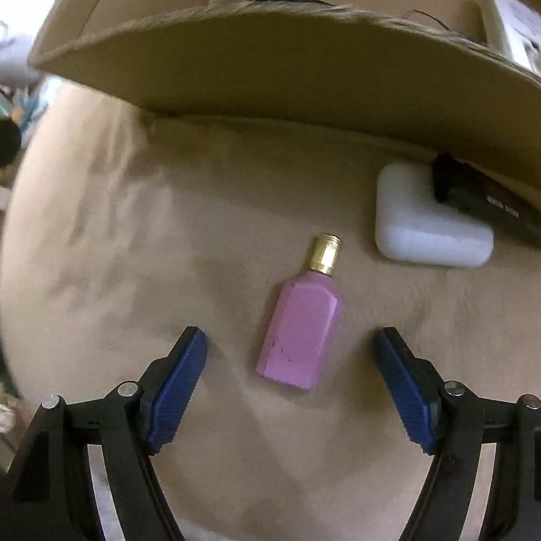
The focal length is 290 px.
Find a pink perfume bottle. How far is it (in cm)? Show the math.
Position in the image: (302, 326)
Opposite edges: (282, 383), (333, 235)
Apparent span = √((333 - 282)² + (383 - 235)²) = 157 px
Real span ≈ 6.0 cm
Depth = focal length × real span / apparent span = 290 × 6.0 / 157 = 11.1 cm
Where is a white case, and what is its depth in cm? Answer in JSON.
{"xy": [426, 228], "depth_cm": 9.7}
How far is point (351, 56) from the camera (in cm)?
5.2
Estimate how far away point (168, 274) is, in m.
0.124
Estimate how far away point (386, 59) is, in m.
0.049
